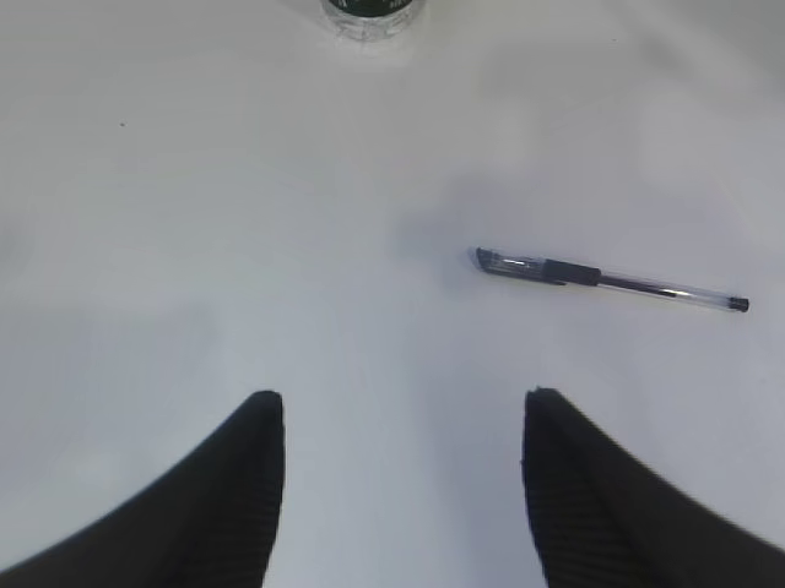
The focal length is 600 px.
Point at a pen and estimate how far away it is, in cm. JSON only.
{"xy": [555, 272], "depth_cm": 32.9}
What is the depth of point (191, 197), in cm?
33.8
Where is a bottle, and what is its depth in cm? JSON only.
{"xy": [385, 23], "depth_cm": 34.7}
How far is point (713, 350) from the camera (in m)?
0.328
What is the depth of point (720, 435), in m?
0.318
